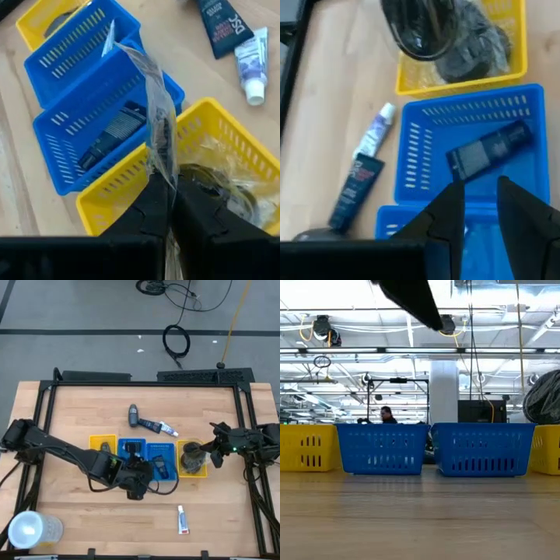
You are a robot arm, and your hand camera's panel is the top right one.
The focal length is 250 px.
**Question:** Which direction, left or right, aligns the end effector with the dark tube seen at (490, 149)? Use a full sentence.
**Answer:** The dark tube seen at (490, 149) is positioned to the gripper's right.

**Question:** Which direction, left or right, aligns the end effector with the blue tray seen at (531, 167)? Use a full sentence.
**Answer:** The blue tray seen at (531, 167) is positioned to the gripper's right.

**Question:** After going 40cm forward, am I still short of the dark tube seen at (490, 149)?
**Answer:** No

